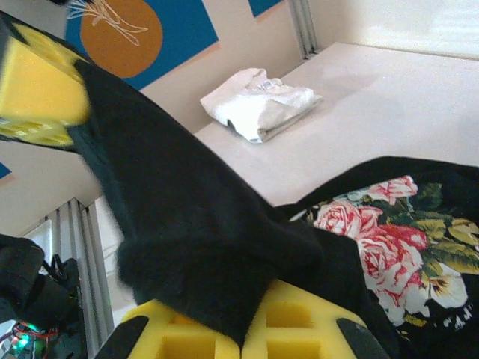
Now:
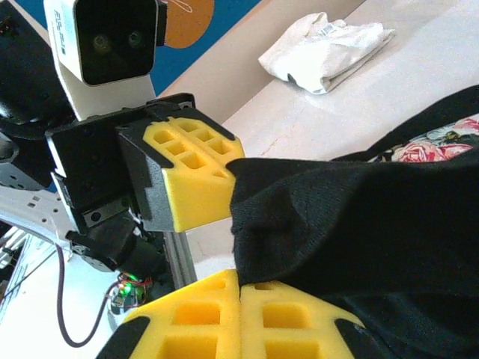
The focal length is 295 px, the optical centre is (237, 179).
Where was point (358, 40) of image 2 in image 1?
[292, 100]
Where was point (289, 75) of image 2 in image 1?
[228, 120]
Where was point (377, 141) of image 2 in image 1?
[306, 195]
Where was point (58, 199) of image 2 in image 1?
out of view
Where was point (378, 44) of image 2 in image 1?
[309, 106]
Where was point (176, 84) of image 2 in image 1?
hidden
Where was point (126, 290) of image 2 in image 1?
[22, 344]
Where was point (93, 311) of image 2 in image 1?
out of view
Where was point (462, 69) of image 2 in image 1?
[374, 140]
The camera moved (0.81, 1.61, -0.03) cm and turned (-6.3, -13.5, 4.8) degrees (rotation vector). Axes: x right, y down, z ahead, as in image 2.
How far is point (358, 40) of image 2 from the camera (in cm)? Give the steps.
In image 1: (292, 100)
Lens distortion: small
Without the rotation = (292, 100) rotated by (6.3, 13.5, -4.8) degrees = (363, 48)
Disparity in y = 48 − 40 = 8 px, too small to triangulate
Depth ≈ 48.4 cm
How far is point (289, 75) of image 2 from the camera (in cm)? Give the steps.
In image 1: (228, 120)
Lens distortion: small
Without the rotation = (228, 120) rotated by (6.3, 13.5, -4.8) degrees = (292, 82)
Disparity in y = 82 − 75 = 7 px, too small to triangulate
Depth ≈ 57.4 cm
